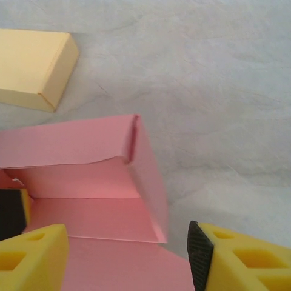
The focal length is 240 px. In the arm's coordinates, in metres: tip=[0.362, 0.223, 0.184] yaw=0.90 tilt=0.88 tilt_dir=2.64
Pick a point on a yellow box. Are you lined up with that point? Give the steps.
Yellow box: at (18, 67)
Where the gripper would land if lowered straight down: (156, 242)
Offset right in the image ≈ -0.177 m
Offset up in the image ≈ 0.226 m
Image right, in the arm's axes = (cos(yaw), sin(yaw)) = (cos(0.90), sin(0.90)) = (0.622, 0.783)
Image up, in the arm's axes = (-sin(yaw), cos(yaw)) = (-0.783, 0.622)
Move = offset right × image right + offset up × image up = -0.177 × (0.622, 0.783) + 0.226 × (-0.783, 0.622) = (-0.287, 0.002) m
New position = tip + move = (0.362, 0.223) + (-0.287, 0.002) = (0.075, 0.225) m
Length of the move = √((-0.287)² + 0.002²) = 0.287 m
Lined up (within 0.02 m)? 0.287 ≥ 0.02, so no
